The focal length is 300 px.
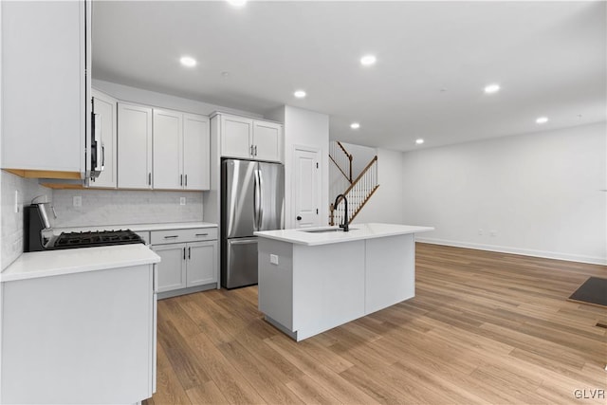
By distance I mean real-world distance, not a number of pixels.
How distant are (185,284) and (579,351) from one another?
4049mm

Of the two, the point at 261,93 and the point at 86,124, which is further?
the point at 261,93

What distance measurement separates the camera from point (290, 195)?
15.5ft

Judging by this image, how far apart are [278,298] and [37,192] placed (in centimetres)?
220

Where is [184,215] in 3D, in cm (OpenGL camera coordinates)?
(-177, -20, -441)

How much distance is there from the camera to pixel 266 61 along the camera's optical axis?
3.20m

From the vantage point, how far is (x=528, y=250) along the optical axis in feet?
21.8

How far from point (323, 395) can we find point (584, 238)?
6.85 m

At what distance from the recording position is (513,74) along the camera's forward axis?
11.5ft

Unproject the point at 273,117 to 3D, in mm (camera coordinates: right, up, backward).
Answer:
(-500, 1430, -4957)

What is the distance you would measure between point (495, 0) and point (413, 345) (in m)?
2.79

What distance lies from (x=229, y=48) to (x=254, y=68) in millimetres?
484

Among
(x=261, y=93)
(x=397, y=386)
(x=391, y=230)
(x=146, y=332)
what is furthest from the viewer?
(x=261, y=93)

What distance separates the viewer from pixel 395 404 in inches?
70.2

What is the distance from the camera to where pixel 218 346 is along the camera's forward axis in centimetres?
249

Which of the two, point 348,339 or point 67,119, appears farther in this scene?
point 348,339

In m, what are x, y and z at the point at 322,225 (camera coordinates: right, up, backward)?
(0.34, -0.40, -5.21)

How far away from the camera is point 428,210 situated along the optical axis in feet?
28.1

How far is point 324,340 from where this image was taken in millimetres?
2621

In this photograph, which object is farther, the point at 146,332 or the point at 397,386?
the point at 397,386

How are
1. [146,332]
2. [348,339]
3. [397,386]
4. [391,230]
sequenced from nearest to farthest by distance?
[146,332] → [397,386] → [348,339] → [391,230]

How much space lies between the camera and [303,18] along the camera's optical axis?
2451 millimetres

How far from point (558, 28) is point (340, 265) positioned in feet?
9.28
